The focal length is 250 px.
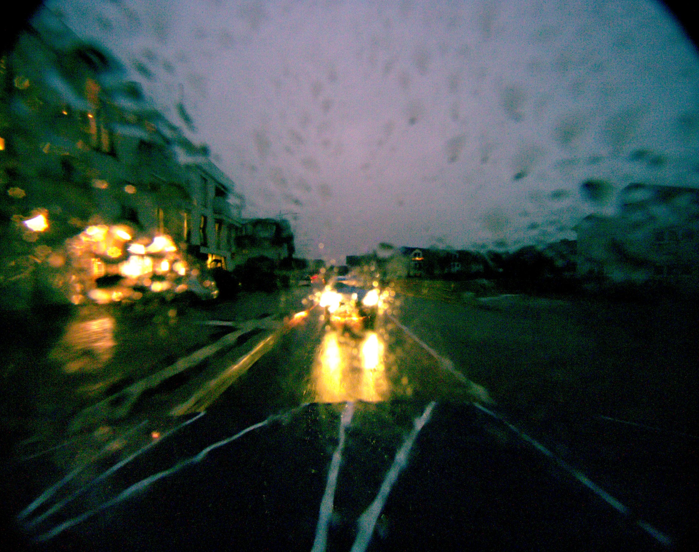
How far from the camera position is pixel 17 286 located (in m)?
7.93

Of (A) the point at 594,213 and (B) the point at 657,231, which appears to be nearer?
(B) the point at 657,231

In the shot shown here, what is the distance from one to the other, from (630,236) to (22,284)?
3892 cm

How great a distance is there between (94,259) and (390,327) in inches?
537

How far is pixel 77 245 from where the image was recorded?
9824mm

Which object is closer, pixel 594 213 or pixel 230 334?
pixel 230 334

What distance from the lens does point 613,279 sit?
23.4 m

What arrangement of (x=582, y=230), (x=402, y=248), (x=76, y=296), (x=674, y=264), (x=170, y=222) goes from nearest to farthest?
1. (x=76, y=296)
2. (x=170, y=222)
3. (x=674, y=264)
4. (x=582, y=230)
5. (x=402, y=248)

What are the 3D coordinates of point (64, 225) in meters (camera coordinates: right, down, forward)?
(-8.82, -1.64, 7.54)

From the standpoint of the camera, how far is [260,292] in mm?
19331

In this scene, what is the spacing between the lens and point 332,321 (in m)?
8.68

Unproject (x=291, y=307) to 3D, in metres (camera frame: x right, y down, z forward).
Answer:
(-2.93, 1.45, 12.23)

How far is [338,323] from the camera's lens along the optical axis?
8.06 metres

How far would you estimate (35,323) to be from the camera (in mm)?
6917

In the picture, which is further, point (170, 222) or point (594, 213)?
point (594, 213)

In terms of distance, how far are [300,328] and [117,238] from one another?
10279 millimetres

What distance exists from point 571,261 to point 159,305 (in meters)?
45.7

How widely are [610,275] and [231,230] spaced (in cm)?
3760

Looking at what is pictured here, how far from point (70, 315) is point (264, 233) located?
3037 cm

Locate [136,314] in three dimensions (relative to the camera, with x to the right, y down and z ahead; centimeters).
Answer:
(-759, 126, 869)

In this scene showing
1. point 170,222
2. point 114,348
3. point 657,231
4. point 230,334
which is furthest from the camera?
point 657,231

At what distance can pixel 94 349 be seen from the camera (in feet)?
16.4

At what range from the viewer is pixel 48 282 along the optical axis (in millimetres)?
8820
